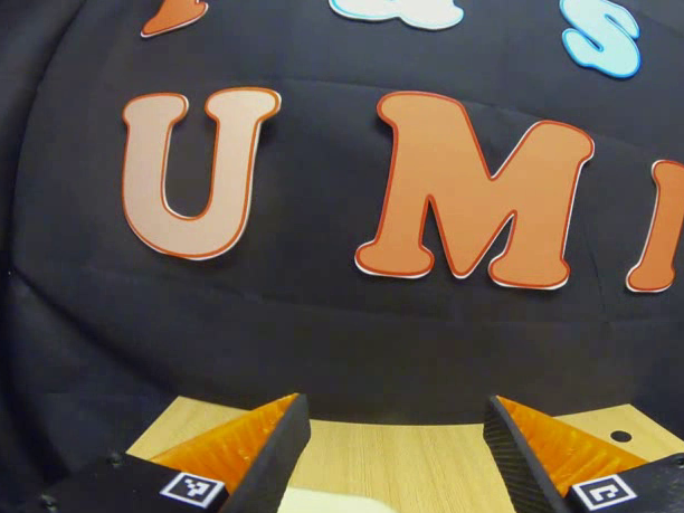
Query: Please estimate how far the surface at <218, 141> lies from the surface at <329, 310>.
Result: 33.4 cm.
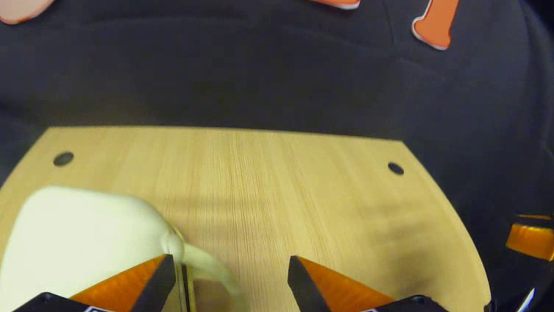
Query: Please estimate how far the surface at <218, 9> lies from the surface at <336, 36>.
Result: 19.9 cm.
